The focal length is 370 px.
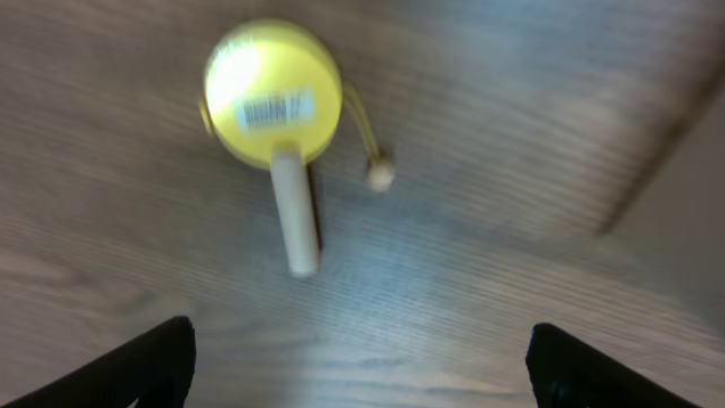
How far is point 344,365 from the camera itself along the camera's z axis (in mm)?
206

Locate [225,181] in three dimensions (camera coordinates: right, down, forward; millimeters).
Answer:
(-63, -10, 169)

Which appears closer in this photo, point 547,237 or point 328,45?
point 328,45

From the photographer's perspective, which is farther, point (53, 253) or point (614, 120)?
point (53, 253)

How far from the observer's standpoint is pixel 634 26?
132 millimetres

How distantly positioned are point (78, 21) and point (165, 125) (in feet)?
0.16

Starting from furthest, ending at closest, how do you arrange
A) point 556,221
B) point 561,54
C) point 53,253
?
point 53,253 → point 556,221 → point 561,54

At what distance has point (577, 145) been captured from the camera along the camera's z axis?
15.0 cm

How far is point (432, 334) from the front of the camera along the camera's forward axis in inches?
7.57

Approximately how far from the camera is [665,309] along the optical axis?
17.6 centimetres

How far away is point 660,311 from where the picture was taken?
17.6 centimetres

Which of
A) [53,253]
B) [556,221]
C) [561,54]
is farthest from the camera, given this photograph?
[53,253]

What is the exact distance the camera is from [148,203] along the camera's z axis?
17.6 cm

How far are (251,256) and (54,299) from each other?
122mm

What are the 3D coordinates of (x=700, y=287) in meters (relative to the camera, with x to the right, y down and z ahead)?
(0.158, 0.039, 0.170)

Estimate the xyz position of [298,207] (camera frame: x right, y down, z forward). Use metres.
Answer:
(-0.027, 0.002, 0.155)

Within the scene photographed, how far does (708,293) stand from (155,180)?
264mm

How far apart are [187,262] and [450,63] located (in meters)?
0.16

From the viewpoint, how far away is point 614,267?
0.17 metres

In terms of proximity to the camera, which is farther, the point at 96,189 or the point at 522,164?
the point at 96,189

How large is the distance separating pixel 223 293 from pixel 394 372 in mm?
102

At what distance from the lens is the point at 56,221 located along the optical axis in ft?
0.60

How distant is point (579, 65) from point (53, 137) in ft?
0.74
